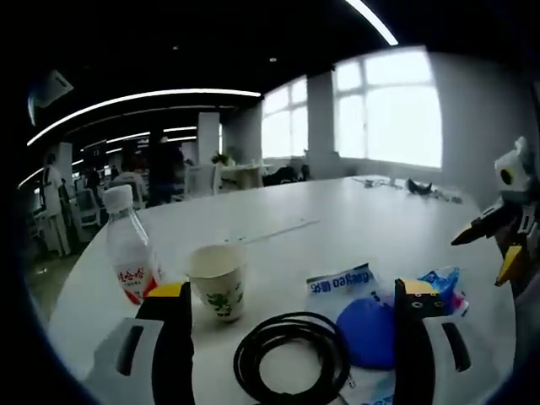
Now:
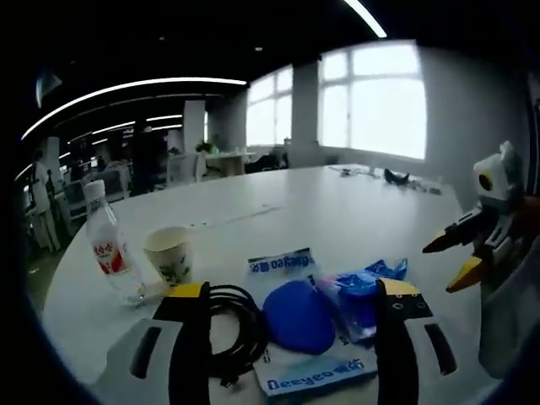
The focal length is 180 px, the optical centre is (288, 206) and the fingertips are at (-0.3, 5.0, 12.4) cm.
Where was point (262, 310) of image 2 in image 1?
[337, 332]
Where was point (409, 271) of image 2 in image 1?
[459, 279]
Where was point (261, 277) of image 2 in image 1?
[324, 297]
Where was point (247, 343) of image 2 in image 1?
[326, 372]
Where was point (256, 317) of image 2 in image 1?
[333, 342]
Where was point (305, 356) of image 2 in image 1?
[382, 373]
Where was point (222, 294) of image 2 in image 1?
[286, 321]
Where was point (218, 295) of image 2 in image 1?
[283, 323]
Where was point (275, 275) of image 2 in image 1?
[338, 294]
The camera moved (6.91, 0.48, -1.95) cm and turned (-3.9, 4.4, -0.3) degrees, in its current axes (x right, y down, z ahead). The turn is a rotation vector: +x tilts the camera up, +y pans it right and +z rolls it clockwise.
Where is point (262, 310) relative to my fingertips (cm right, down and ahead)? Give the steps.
Match in image 1: (337, 332)
Lens distortion: too large to triangulate
Depth ≈ 18.6 cm
Right of the camera ≈ -3.0 cm
Down from the camera ≈ 12.2 cm
Offset = (right, down, depth) - fingertips = (-3.0, 12.2, 18.6) - (-0.3, 5.0, 12.4) = (-2.7, 7.2, 6.2) cm
Would the fingertips close on that exact spot? no
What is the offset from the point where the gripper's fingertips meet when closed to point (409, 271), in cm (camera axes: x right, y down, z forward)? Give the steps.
Match in image 1: (459, 279)
Lens distortion: too large to triangulate
Depth ≈ 25.0 cm
Right of the camera ≈ 21.6 cm
Down from the camera ≈ 11.4 cm
Offset = (right, down, depth) - fingertips = (21.6, 11.4, 25.0) - (-0.3, 5.0, 12.4) = (21.9, 6.4, 12.6) cm
Would the fingertips close on that exact spot? no
